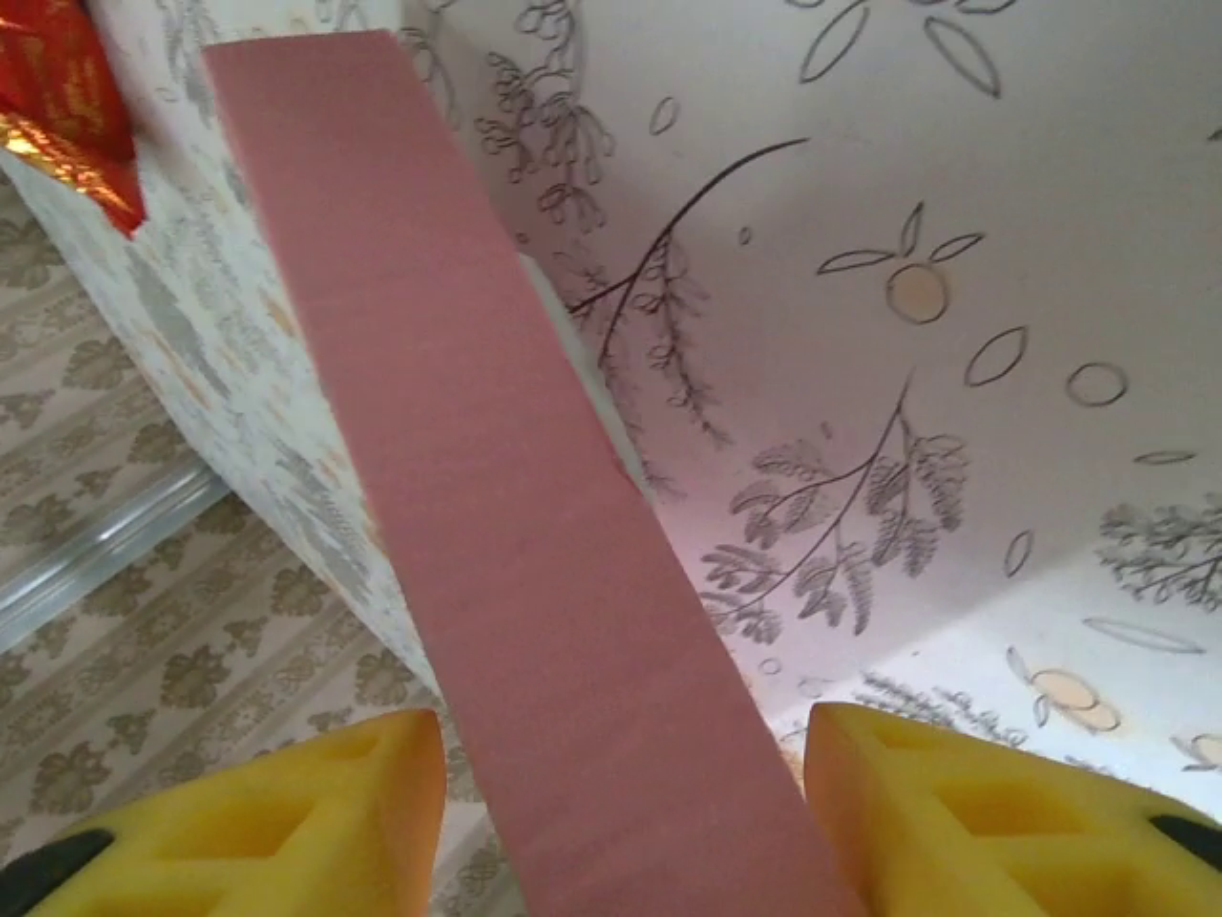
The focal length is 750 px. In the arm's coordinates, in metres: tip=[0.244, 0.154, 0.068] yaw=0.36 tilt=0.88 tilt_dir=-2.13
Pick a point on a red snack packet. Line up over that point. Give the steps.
Red snack packet: pixel (65, 123)
Spot straight below the gripper: (871, 468)
Gap right in the picture ≈ -0.249 m
Gap up in the picture ≈ -0.019 m, after correcting for the viewing angle (in raw pixels, the point is above the landing spot)
Picture right, in the arm's axes = (cos(yaw), sin(yaw)) = (cos(0.36), sin(0.36)) = (0.936, 0.352)
Picture up, in the arm's axes = (-sin(yaw), cos(yaw)) = (-0.352, 0.936)
Move = gap right · picture right + gap up · picture up = -0.249 · (0.936, 0.352) + (-0.019) · (-0.352, 0.936) = (-0.226, -0.105) m
Goal = tip + move = (0.244, 0.154) + (-0.226, -0.105) = (0.018, 0.049) m
Length of the move = √((-0.226)² + (-0.105)²) = 0.249 m
Lined up before moving (within 0.02 m)? 0.249 ≥ 0.02, so no
